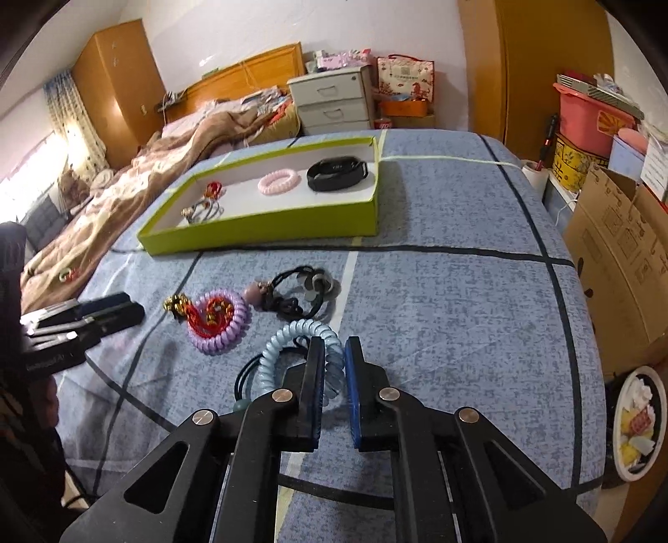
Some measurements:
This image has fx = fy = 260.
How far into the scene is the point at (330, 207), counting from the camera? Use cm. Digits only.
18.4
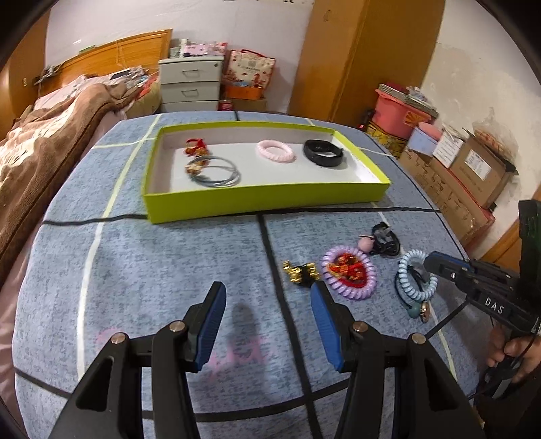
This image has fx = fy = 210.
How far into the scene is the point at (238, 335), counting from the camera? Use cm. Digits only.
12.3
